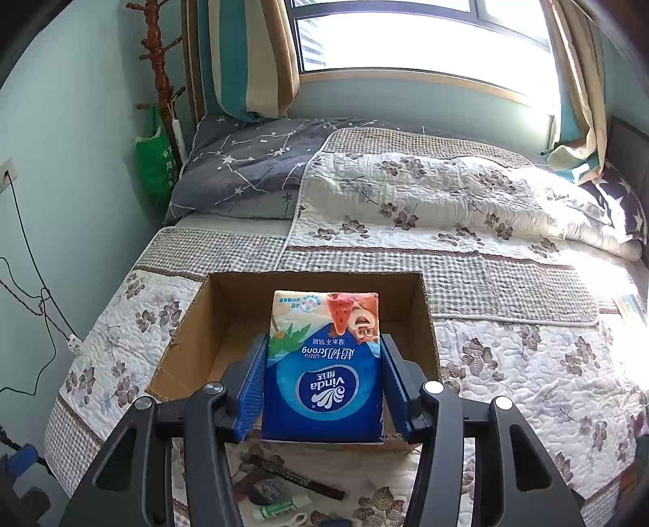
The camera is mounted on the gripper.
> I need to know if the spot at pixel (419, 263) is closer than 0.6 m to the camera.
yes
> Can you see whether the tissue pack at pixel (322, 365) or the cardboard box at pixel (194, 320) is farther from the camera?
the cardboard box
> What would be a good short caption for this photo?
Gripper holding a packet above a bed
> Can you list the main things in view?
There is a bed with a floral quilt, an open cardboard box, a blue packet, a black gripper, striped curtains, a window, a wooden stand and a green bag.
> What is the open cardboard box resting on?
The quilt-covered bed
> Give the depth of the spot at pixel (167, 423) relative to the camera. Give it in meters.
approximately 0.059 m
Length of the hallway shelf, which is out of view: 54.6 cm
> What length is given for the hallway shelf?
The hallway shelf is given as 54.6 cm long.
